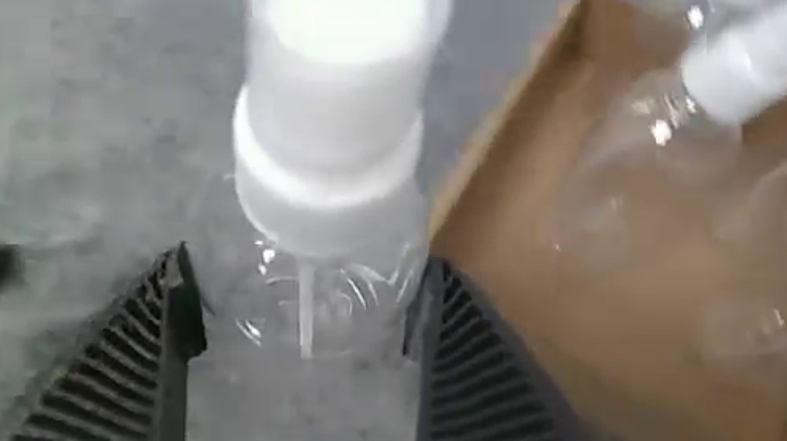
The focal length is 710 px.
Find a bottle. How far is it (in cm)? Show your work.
Location: (666, 144)
Edges: (644, 77), (739, 148)
Size in pixels = sqrt((739 - 644)^2 + (148 - 77)^2) = 119 px
Real size ≈ 4.7 cm
Depth = focal length * real size / size in pixels = 710 * 4.7 / 119 = 28.0 cm
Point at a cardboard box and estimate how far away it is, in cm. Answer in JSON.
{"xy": [614, 333], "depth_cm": 32.9}
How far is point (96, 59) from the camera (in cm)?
38.7
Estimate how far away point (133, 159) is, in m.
0.351
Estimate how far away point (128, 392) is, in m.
0.095
